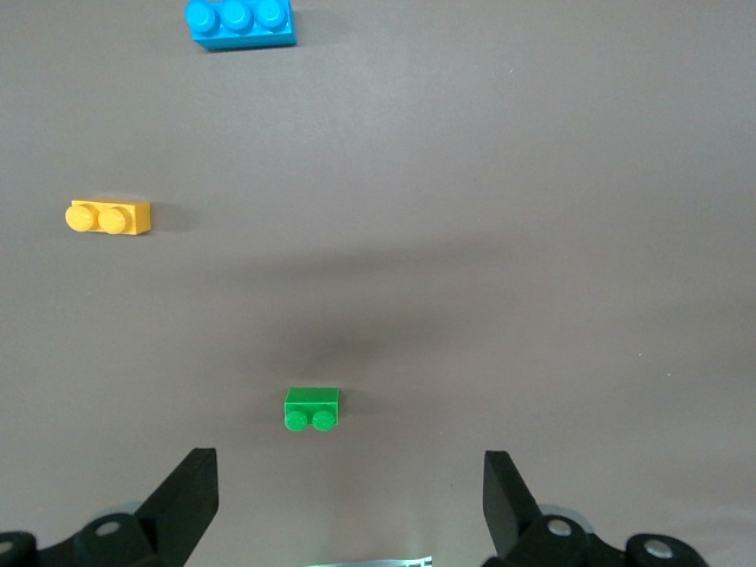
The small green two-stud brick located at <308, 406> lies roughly 397 millimeters from the fingertips.
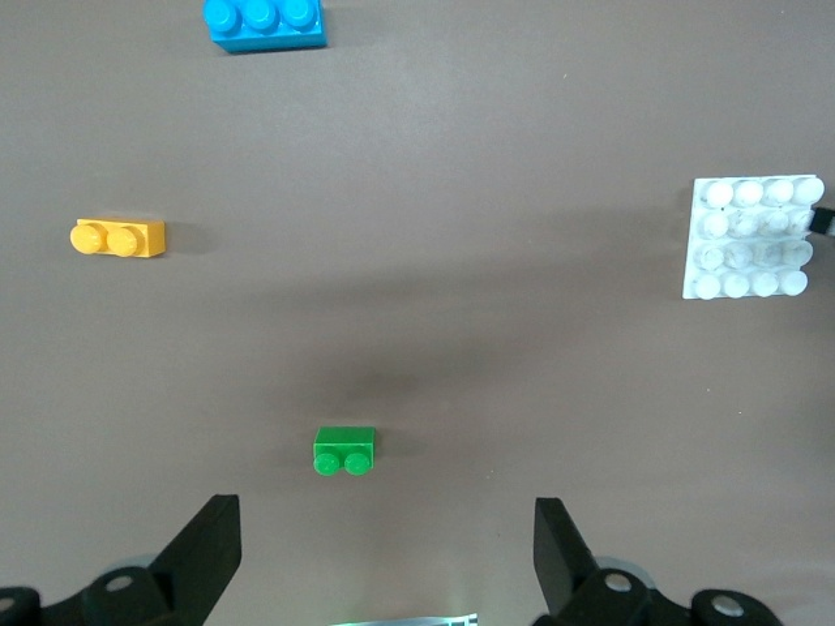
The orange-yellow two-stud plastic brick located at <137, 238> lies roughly 412 millimeters from the fingertips.
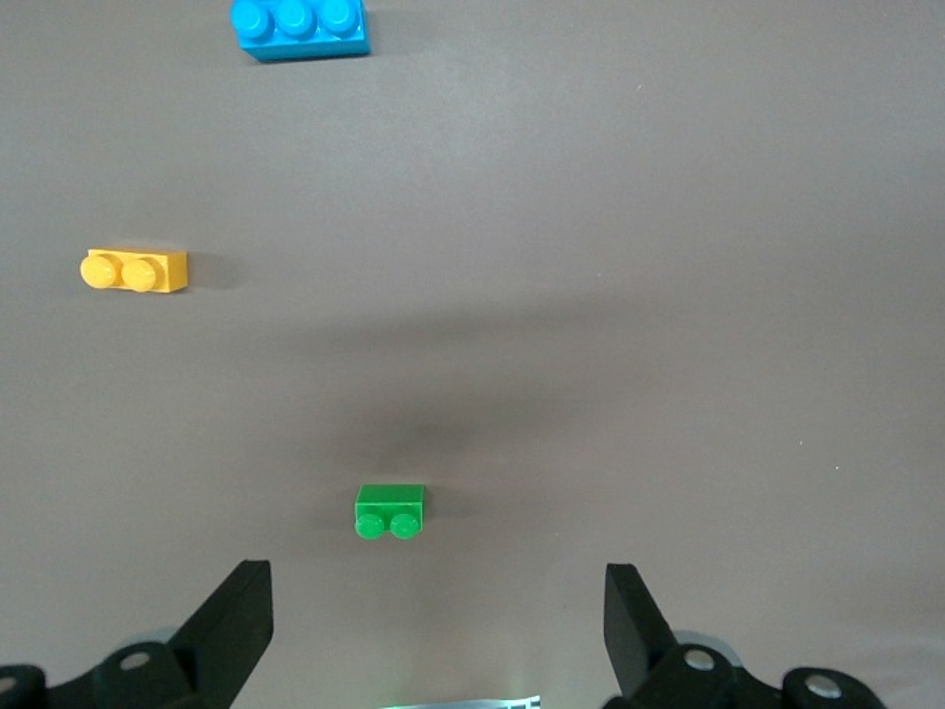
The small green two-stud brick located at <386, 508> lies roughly 396 millimeters from the fingertips.
